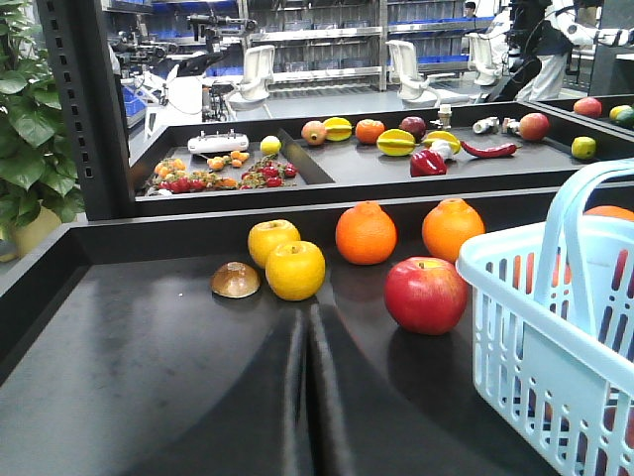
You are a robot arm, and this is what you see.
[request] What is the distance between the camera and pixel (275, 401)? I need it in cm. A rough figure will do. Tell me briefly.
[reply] The estimated depth of pixel (275, 401) from the camera is 8 cm.
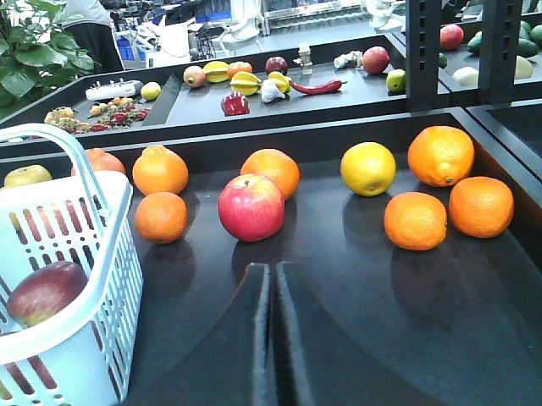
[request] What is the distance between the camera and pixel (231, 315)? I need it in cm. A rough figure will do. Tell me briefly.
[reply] The estimated depth of pixel (231, 315) from the camera is 9 cm.
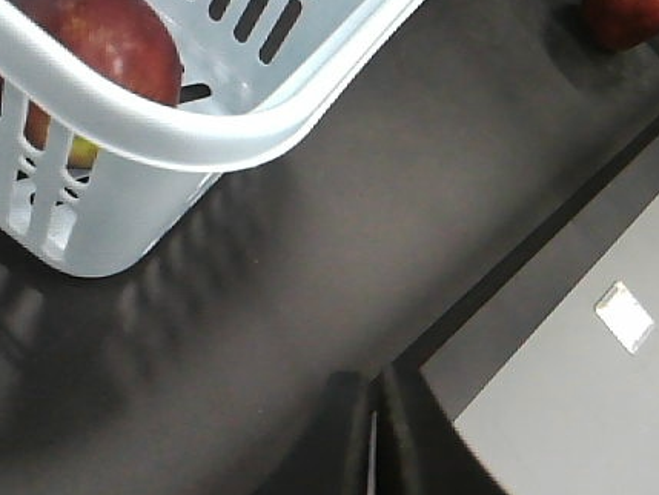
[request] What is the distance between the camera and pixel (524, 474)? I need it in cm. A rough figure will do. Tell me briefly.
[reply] The estimated depth of pixel (524, 474) from the camera is 134 cm.
